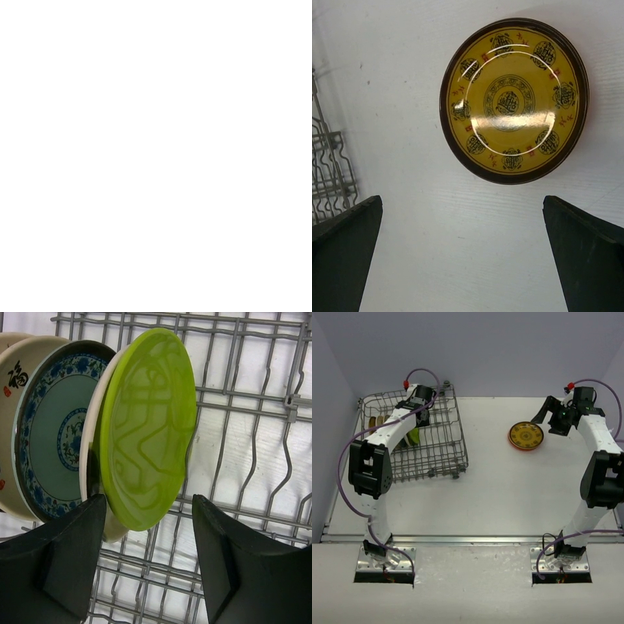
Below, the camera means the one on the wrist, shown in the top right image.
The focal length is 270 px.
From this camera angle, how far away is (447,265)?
370 millimetres

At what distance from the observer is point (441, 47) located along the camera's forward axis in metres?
0.314

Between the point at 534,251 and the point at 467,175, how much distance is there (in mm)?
115

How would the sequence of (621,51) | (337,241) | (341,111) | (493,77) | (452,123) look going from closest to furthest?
(337,241), (621,51), (493,77), (452,123), (341,111)

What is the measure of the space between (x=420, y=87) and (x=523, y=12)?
0.147 m

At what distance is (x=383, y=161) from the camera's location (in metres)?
0.398

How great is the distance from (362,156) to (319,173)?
0.125 m

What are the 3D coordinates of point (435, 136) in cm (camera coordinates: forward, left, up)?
(34.2, 4.1, 2.5)

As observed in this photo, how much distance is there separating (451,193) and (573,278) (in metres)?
0.243

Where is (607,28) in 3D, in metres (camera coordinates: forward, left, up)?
(0.230, -0.118, 0.108)

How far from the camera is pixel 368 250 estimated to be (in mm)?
127

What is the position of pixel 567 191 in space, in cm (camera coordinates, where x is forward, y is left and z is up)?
(27.0, -9.9, -3.6)

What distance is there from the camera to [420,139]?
1.163ft

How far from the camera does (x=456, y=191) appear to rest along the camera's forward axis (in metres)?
0.340

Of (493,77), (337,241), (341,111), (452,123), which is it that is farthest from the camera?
(341,111)

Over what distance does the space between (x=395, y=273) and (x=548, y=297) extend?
24.8 cm

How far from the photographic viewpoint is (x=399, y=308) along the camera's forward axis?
0.444 m

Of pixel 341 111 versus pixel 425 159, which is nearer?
pixel 425 159

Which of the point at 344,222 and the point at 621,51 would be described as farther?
the point at 621,51

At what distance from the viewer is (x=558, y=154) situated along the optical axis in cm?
23.6

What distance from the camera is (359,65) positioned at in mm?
388

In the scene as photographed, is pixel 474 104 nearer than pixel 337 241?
No

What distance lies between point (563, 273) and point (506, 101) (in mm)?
177
